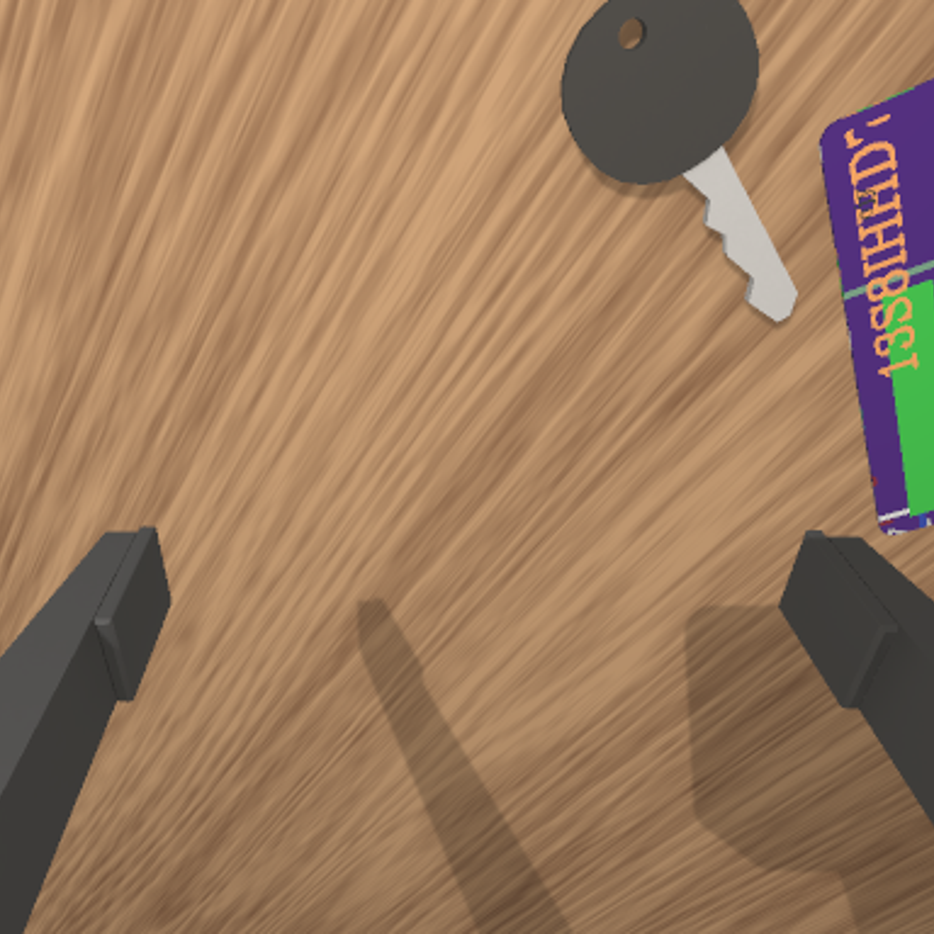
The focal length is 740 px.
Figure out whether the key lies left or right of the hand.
right
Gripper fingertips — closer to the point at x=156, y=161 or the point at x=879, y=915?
point at x=156, y=161
